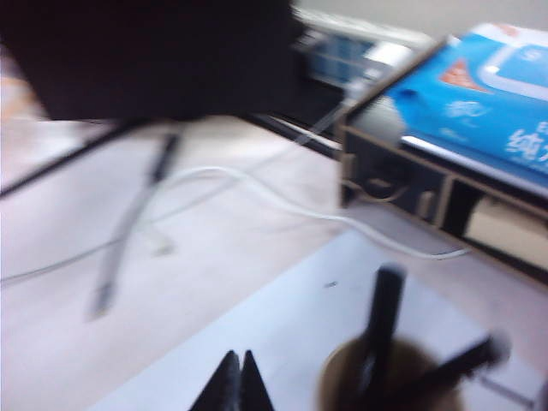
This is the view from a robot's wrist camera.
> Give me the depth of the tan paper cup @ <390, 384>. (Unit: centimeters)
23.7
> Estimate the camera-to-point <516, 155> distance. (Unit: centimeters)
26.0
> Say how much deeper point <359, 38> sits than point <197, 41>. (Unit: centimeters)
9.4
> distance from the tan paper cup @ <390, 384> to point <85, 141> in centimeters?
53.5
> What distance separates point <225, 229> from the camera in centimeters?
42.5
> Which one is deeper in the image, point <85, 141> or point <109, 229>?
point <85, 141>
